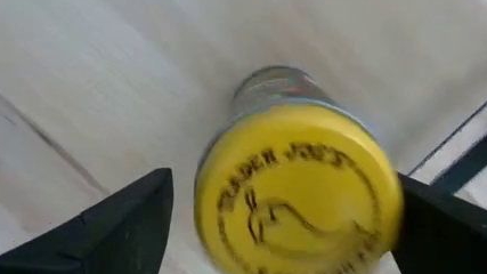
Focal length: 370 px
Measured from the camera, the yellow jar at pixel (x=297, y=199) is 8 centimetres away.
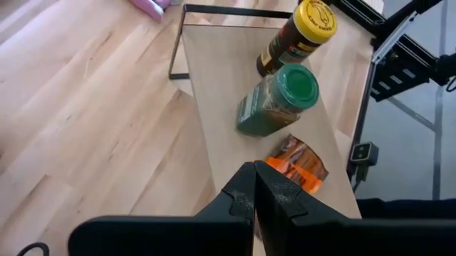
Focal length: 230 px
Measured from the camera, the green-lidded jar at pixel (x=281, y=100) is 23 centimetres away.
